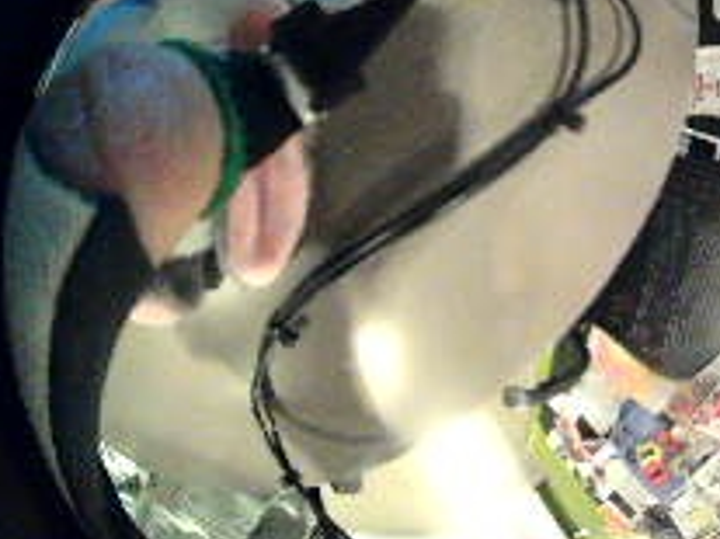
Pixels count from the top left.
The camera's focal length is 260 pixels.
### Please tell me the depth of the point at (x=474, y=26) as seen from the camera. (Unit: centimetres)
The camera is 6.6 cm from the point at (x=474, y=26).

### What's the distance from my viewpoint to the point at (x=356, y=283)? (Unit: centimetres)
10.8 cm, roughly.

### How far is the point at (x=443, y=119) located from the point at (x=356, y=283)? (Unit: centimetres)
roughly 7.2 cm

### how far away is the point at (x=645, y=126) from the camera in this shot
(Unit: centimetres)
Looks like 7.9 cm.

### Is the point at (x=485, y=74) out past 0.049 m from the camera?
yes

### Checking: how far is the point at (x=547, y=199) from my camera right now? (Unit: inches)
Maybe 3.8 in.

